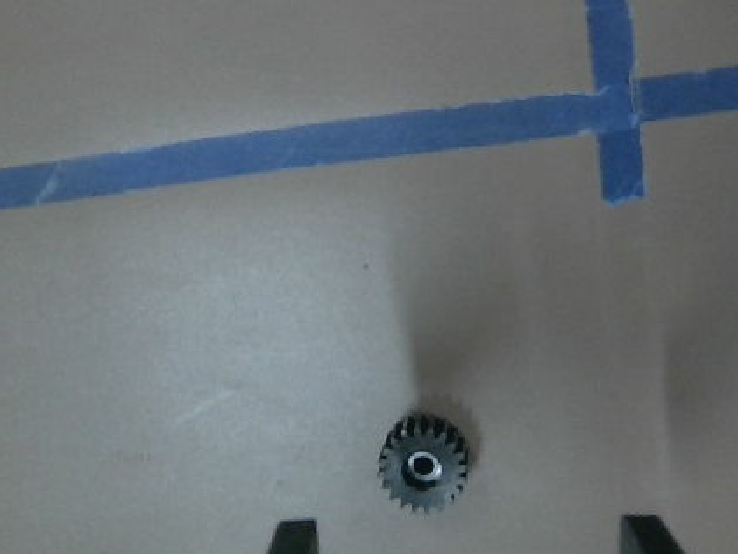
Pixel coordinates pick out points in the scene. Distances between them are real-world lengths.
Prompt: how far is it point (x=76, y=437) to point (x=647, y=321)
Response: 0.149 metres

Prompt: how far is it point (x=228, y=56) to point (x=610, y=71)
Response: 0.090 metres

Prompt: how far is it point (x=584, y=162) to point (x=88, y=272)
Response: 0.126 metres

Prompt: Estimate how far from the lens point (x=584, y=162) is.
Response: 0.189 metres

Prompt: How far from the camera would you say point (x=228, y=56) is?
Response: 0.197 metres

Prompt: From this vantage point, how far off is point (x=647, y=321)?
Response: 0.192 metres

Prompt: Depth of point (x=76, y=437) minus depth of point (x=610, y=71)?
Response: 0.034 metres

